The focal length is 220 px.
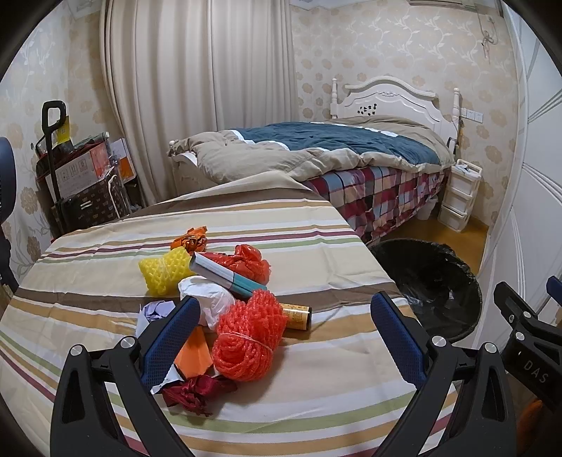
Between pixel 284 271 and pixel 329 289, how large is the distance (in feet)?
0.207

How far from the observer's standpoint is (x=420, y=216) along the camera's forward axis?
1.565 metres

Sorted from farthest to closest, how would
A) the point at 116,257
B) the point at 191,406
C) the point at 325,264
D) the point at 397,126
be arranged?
1. the point at 397,126
2. the point at 116,257
3. the point at 325,264
4. the point at 191,406

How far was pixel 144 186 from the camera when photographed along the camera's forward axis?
1.640 m

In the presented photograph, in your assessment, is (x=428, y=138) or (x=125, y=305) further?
(x=428, y=138)

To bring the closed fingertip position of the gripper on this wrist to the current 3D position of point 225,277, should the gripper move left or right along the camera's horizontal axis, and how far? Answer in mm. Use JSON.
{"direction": "left", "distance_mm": 55}

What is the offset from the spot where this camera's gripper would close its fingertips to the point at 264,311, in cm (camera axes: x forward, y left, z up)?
(3.5, 1.4, -2.6)

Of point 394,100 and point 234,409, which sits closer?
point 234,409

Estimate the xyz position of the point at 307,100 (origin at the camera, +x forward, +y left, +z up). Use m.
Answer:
(2.404, -0.331, 1.771)

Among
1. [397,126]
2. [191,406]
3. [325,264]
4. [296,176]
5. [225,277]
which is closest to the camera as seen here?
[191,406]

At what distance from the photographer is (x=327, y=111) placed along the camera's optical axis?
2.427 m

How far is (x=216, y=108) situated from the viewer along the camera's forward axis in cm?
172.9

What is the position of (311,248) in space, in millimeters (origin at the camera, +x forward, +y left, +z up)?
(312, -43, -17)

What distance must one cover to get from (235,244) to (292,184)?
20.3 cm

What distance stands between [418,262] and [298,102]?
2598mm

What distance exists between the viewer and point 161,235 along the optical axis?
0.357 metres

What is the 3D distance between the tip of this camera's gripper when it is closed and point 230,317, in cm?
6.4

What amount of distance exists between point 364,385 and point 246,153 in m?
0.674

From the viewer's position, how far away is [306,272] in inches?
10.65

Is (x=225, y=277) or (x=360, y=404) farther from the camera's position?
(x=225, y=277)

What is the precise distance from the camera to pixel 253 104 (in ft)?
6.602

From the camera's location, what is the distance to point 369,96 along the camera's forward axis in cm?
190.4

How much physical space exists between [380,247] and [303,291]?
264mm

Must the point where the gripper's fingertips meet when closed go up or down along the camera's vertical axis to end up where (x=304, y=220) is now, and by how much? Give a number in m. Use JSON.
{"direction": "up", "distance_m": 0.063}

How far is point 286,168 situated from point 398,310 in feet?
1.698

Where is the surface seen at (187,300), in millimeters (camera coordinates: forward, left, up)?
(103, 50, -34)

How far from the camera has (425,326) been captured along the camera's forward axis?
0.340 m
